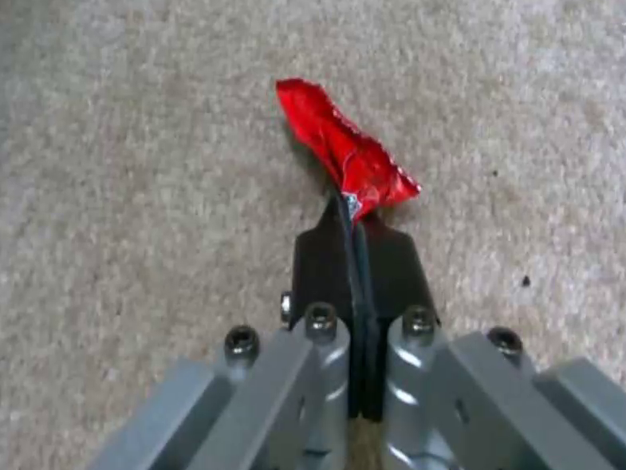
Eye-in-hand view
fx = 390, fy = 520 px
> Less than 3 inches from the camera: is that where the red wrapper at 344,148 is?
no
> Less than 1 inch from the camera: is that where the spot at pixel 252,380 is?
no
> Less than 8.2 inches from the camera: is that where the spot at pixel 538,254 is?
yes
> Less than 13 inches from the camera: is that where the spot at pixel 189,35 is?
yes
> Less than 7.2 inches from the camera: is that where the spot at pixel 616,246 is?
yes
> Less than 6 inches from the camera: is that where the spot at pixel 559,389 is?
yes
